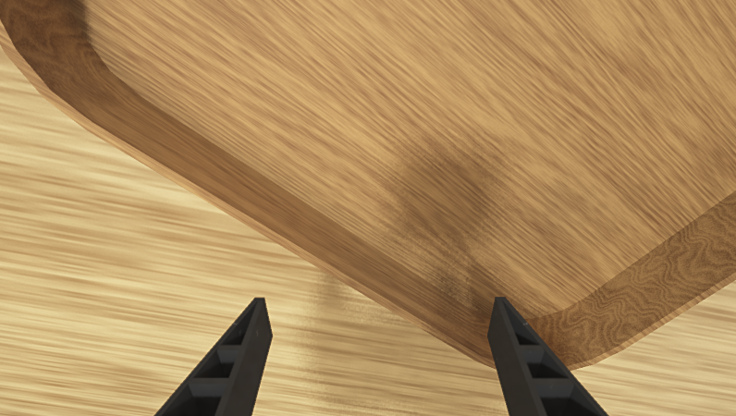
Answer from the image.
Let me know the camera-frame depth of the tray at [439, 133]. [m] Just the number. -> 0.174
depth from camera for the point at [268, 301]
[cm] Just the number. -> 22.9
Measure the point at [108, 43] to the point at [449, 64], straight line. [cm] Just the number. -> 13.6
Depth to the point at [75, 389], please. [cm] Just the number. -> 27.2
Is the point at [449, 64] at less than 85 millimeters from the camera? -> no
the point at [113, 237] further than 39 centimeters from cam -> no
